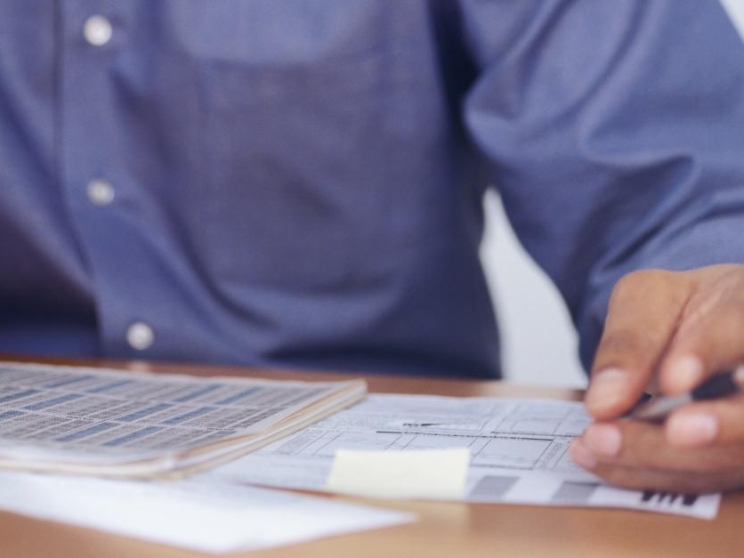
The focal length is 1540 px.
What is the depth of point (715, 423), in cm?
54.2
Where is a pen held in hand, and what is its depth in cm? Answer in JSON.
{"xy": [701, 392], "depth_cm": 56.2}
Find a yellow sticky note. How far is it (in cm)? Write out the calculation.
Position in the image: (400, 473)
Edges: (327, 478), (466, 473)
Size in the image = √((466 - 327)² + (478 - 473)²) = 139 px
Actual size ≈ 5.3 cm
Depth = focal length × actual size / size in the image = 1540 × 5.3 / 139 = 58.7 cm
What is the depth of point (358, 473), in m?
0.588
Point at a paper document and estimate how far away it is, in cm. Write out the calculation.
Position in the image: (471, 424)
Edges: (214, 472), (718, 497)
Size in the image = √((718 - 214)² + (497 - 472)²) = 505 px
Actual size ≈ 21.1 cm
Depth = focal length × actual size / size in the image = 1540 × 21.1 / 505 = 64.3 cm
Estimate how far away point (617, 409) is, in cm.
56.6
